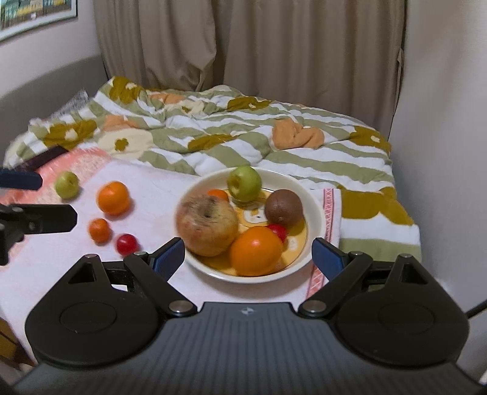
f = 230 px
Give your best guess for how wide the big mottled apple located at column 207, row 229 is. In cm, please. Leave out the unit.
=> 7.2
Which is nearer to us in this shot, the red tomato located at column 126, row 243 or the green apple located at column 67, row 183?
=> red tomato
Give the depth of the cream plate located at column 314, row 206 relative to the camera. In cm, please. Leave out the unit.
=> 30.2
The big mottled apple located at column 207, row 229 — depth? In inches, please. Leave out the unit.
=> 9.0
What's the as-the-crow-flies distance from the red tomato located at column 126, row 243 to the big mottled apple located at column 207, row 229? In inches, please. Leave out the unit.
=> 4.7
